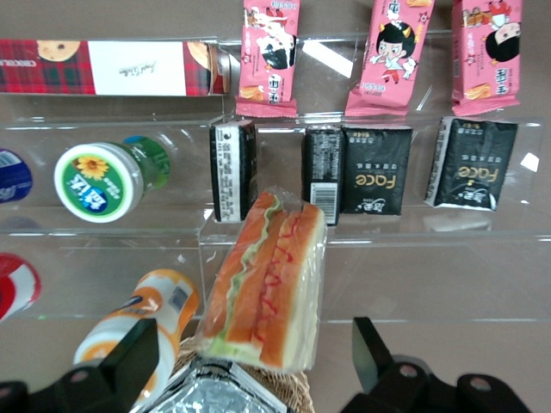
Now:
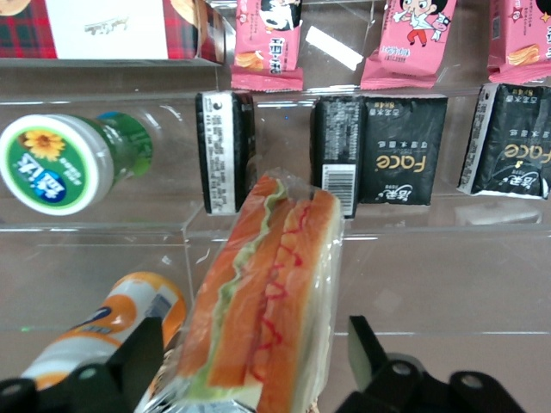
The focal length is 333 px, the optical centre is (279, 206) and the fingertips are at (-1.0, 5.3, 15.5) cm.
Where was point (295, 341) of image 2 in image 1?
[287, 314]
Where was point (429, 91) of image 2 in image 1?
[400, 121]
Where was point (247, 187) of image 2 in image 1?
[250, 199]
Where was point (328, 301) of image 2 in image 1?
[312, 287]
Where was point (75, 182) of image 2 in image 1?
[114, 197]
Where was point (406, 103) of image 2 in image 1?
[379, 133]
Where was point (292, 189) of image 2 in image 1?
[286, 203]
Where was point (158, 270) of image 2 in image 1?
[176, 267]
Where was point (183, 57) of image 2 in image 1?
[199, 94]
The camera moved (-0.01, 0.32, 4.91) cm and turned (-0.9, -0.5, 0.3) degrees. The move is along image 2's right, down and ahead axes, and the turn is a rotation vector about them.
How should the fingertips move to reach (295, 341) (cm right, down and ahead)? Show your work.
In image 1: (287, 314)
Lens distortion: small
With the camera's turn undone = (287, 314) rotated by (0.9, 0.5, -0.3) degrees = (290, 308)
Disparity in y = 308 - 341 = -33 px
Pixels from centre = 308 - 206 = 102 px
Depth = (focal length * move down - pixels from centre * move ahead) / disparity = (333 * 0.32 - 102 * 4.91) / (-33) = (106.56 - 500.82) / (-33) = -394.26 / (-33) = 11.9 cm
Right of the camera = (x - centre x) * depth / focal length = (295 - 279) * 11.9 / 333 = 0.6 cm
Down from the camera = (y - centre y) * depth / focal length = (341 - 206) * 11.9 / 333 = 4.8 cm
From the fingertips = (right, down, depth) - fingertips = (0.6, 4.8, 11.9) - (-1.0, 5.3, 15.5) = (1.6, -0.5, -3.6) cm
Between the fingers? maybe
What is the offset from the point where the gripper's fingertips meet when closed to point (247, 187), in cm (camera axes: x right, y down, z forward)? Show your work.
In image 1: (250, 199)
Lens distortion: small
With the camera's turn undone = (250, 199) rotated by (0.9, 0.5, -0.3) degrees = (253, 194)
Disparity in y = 194 - 187 = 7 px, too small to triangulate
Estimated depth ~ 21.4 cm
Right of the camera = (x - centre x) * depth / focal length = (247 - 279) * 21.4 / 333 = -2.1 cm
Down from the camera = (y - centre y) * depth / focal length = (187 - 206) * 21.4 / 333 = -1.2 cm
From the fingertips = (right, down, depth) - fingertips = (-2.1, -1.2, 21.4) - (-1.0, 5.3, 15.5) = (-1.1, -6.5, 5.9) cm
Between the fingers? no
